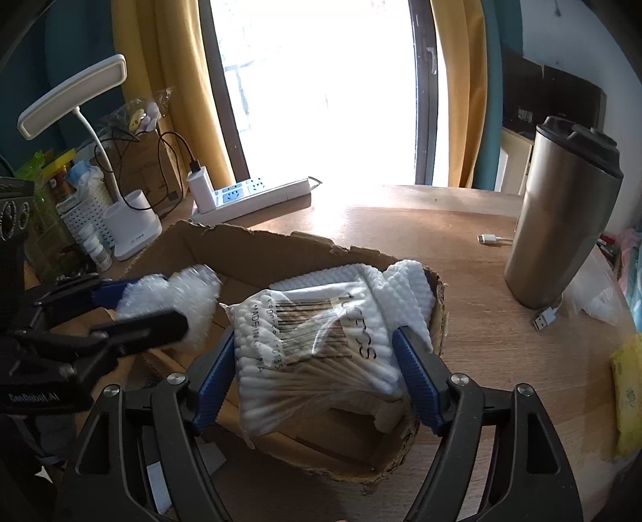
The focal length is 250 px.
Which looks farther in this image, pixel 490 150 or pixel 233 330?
pixel 490 150

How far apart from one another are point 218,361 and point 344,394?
0.169 feet

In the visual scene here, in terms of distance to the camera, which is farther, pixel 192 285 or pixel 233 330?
pixel 192 285

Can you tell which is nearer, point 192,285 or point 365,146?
point 192,285

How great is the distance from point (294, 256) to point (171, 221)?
12.61 inches

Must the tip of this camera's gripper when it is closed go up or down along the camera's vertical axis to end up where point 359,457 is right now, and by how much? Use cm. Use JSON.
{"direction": "down", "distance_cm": 9.0}

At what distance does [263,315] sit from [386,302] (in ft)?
0.19

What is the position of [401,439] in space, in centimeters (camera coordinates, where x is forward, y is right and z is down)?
(7.8, 3.4, 7.2)

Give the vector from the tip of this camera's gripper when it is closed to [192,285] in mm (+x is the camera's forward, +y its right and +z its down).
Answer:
(3, -74, -23)

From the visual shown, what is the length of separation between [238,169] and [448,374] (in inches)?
31.03

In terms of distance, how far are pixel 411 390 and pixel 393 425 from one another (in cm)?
2.9

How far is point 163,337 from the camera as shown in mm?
105

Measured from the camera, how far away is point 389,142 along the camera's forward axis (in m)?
1.05

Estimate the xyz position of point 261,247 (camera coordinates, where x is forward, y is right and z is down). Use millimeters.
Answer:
(202, -46, -13)

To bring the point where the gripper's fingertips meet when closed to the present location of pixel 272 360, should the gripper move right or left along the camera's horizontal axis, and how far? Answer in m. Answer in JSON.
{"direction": "left", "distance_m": 0.018}

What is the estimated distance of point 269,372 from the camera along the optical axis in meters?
0.09

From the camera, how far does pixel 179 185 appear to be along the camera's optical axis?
424 mm

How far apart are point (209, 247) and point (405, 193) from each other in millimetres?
278

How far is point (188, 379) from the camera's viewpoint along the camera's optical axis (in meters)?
0.07

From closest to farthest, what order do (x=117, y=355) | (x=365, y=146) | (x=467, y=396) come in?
(x=467, y=396)
(x=117, y=355)
(x=365, y=146)

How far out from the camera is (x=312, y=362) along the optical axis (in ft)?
0.29

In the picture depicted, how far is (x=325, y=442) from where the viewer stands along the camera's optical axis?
0.438ft

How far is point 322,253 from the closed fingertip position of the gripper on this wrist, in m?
0.06

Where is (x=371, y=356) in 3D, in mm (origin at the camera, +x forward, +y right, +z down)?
(94, 22, 38)

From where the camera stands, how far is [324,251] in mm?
175

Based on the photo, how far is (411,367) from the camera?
3.38 inches

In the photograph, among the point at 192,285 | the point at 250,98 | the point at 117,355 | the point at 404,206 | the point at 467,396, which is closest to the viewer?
the point at 467,396
